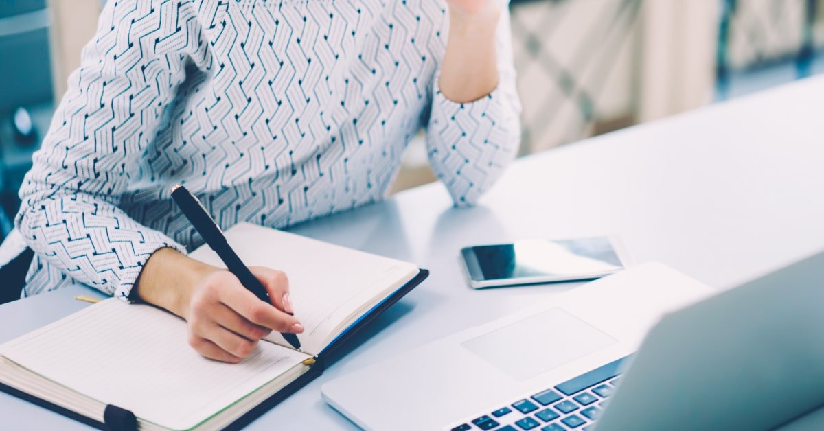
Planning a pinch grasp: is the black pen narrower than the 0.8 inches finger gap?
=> yes
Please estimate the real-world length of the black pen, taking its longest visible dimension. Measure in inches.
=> approximately 5.3 inches
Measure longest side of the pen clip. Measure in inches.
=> approximately 1.8 inches
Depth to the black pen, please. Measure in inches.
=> approximately 30.7 inches
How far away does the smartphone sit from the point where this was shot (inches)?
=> approximately 35.1 inches
